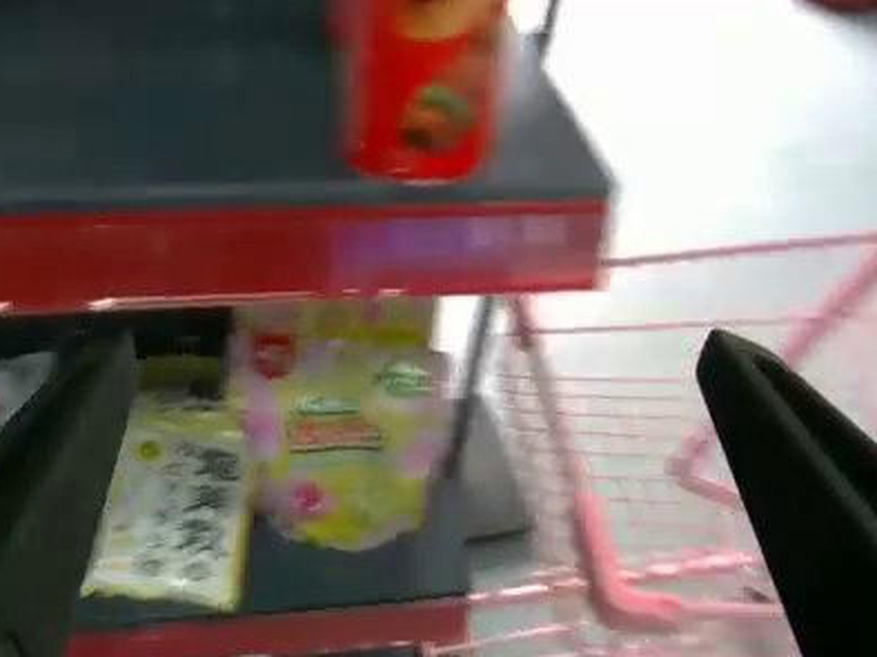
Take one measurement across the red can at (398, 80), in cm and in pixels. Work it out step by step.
True size ~ 6.1 cm
Edge pixels: (343, 80), (499, 80)
Apparent size = 499 - 343 = 156 px
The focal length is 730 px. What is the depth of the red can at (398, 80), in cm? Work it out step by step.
Depth = focal length * true size / apparent size = 730 * 6.1 / 156 = 28.5 cm
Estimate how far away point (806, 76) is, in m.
2.527
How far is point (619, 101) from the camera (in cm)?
236.7
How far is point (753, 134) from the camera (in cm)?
230.0
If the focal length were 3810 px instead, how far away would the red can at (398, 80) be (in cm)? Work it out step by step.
Depth = focal length * true size / apparent size = 3810 * 6.1 / 156 = 149.0 cm
